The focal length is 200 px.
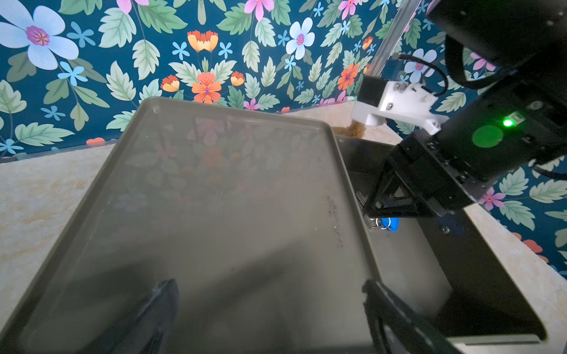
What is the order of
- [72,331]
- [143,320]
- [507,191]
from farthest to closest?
[507,191], [72,331], [143,320]

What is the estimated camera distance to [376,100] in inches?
8.09

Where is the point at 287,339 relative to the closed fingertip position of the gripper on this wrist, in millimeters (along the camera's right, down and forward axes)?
(7, 33, 14)

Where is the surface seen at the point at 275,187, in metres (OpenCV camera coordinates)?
(0.000, 0.007, 0.166)

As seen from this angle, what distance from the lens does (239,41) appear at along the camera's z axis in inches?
17.76

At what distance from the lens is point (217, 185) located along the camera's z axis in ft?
0.516

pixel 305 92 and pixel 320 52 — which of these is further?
pixel 305 92

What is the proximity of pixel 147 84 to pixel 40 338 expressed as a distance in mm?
447

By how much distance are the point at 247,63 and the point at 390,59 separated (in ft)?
1.678

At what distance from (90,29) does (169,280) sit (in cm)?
44.3

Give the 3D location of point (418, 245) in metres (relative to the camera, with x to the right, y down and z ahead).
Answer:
(0.181, 0.080, 0.248)

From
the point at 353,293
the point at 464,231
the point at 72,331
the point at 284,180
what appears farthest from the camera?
the point at 464,231

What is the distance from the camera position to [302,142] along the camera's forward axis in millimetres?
208

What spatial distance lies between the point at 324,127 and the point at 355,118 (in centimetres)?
3.6

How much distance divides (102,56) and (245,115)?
345 mm

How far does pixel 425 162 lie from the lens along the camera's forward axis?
15.8 centimetres

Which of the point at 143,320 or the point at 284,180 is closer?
the point at 143,320

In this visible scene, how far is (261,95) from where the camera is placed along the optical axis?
0.578 meters

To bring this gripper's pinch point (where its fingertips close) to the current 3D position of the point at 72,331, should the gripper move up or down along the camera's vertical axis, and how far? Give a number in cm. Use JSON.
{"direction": "down", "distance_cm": 1.9}

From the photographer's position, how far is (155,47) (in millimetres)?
384

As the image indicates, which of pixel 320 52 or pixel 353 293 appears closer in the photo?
pixel 353 293

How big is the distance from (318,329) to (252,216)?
0.077 metres

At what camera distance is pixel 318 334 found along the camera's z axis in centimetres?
11.3

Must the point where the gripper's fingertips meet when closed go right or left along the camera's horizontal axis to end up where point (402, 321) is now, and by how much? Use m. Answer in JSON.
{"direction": "right", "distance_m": 0.046}

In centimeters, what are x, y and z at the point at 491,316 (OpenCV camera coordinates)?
(20.7, 12.3, 18.8)

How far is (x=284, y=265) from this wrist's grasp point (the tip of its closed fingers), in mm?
37

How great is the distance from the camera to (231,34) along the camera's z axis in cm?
43.3
